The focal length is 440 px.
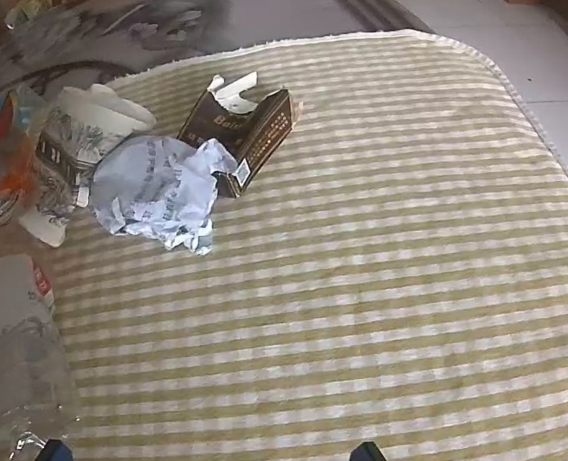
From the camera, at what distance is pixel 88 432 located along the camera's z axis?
17.1cm

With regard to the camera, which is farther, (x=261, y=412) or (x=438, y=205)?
(x=438, y=205)

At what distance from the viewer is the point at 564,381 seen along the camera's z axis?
0.16m

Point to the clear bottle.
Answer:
(11, 349)

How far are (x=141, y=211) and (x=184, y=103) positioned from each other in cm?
14.8

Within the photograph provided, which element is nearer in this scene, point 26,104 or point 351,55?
point 26,104

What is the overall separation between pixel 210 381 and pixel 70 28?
50.8cm

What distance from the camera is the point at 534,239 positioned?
204 millimetres

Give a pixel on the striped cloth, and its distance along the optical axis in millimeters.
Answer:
[352, 320], 191 millimeters

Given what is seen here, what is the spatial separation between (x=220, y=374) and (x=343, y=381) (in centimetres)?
5.4

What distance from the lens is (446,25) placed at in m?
1.78

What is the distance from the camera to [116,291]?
216mm

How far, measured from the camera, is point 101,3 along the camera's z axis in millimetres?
510

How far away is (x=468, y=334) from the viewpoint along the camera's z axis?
0.589 ft

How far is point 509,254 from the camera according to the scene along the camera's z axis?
0.20m

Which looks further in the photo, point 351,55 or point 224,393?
point 351,55

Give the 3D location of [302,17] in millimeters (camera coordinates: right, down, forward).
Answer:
(24, -199, 371)

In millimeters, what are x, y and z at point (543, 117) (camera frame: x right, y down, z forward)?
(952, -467, 1367)

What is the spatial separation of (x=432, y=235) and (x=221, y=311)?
0.366 feet
